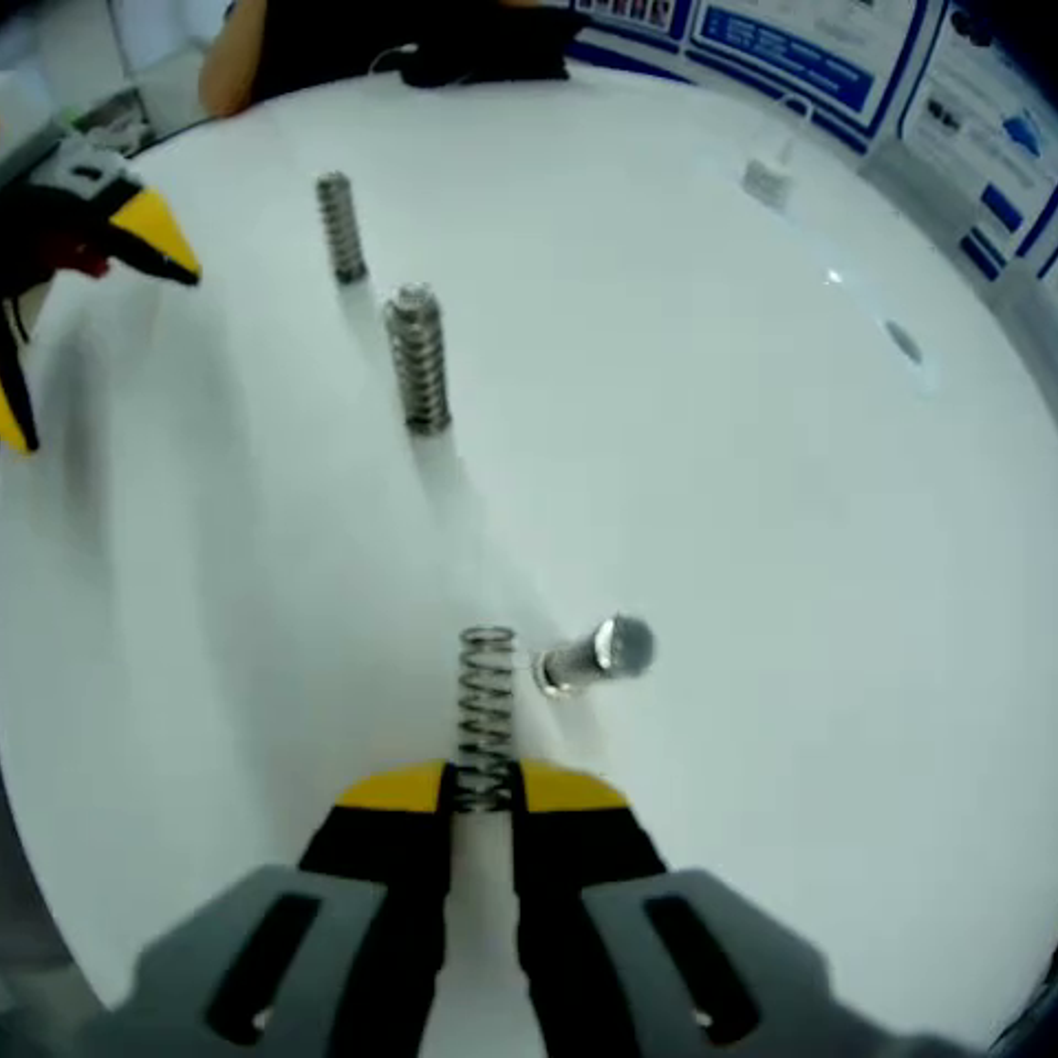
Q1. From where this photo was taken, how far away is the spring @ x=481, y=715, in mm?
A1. ~124 mm

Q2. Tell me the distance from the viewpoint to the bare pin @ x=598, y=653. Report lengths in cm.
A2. ~8 cm

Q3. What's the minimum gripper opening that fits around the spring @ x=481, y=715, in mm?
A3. ~15 mm

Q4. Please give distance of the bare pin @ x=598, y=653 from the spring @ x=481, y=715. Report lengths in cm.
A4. ~6 cm

